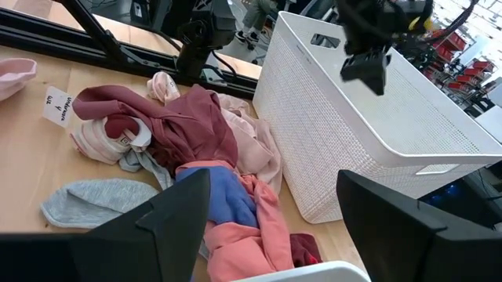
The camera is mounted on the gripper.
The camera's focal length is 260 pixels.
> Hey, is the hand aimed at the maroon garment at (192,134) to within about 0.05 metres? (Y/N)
N
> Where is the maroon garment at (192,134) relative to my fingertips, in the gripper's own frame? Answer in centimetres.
left 8.7 centimetres, down 5.4 centimetres and forward 22.4 centimetres
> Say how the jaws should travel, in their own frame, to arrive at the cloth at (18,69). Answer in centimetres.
left 30.9 centimetres, up 2.8 centimetres and forward 24.1 centimetres
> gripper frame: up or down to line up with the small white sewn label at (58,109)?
down
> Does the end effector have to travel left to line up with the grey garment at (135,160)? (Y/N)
Y
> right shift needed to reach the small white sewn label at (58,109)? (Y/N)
N
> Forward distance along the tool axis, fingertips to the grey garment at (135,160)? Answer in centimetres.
~21.9 centimetres
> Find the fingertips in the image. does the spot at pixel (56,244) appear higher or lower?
lower
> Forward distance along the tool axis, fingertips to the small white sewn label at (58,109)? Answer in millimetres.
~254 millimetres
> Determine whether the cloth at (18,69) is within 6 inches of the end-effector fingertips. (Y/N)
N
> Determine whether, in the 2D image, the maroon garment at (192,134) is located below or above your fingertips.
above
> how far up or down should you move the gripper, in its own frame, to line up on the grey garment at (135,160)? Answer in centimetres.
down 9.1 centimetres
